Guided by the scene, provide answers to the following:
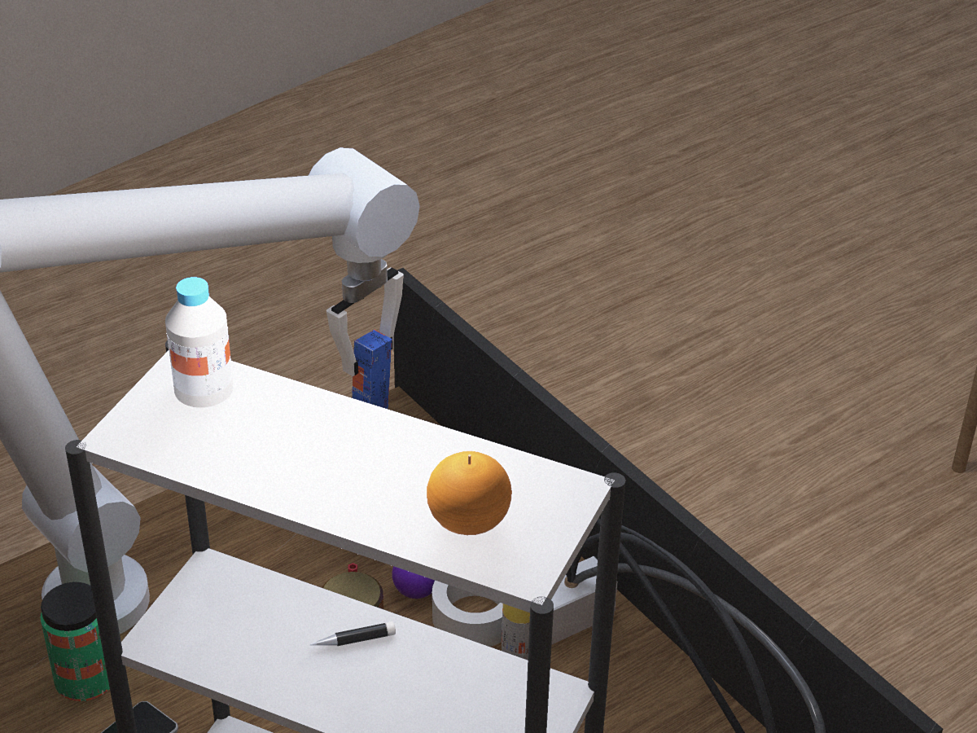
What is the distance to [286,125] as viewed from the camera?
14.974 ft

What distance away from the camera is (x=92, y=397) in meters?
3.700

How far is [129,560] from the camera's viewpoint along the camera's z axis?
2.357m

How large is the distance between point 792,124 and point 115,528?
9.355 ft

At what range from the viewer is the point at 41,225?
1925 millimetres

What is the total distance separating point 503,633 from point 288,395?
24.67 inches

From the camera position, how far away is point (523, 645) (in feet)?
7.334

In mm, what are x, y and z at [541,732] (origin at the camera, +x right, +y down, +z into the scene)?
(50, 343, 1626)

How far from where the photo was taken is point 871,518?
3.448 m

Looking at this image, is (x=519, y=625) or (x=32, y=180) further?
(x=32, y=180)

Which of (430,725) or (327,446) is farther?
(430,725)

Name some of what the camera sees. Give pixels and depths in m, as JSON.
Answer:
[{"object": "bottle", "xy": [199, 346], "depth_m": 1.681}]

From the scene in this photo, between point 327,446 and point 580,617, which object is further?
point 580,617

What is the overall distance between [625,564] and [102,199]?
0.801 m

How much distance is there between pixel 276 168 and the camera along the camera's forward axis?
14.452 ft

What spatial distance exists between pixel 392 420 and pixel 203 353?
0.643 feet

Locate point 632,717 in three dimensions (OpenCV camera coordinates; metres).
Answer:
(0.182, 0.446, 2.205)

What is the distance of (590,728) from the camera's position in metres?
1.875
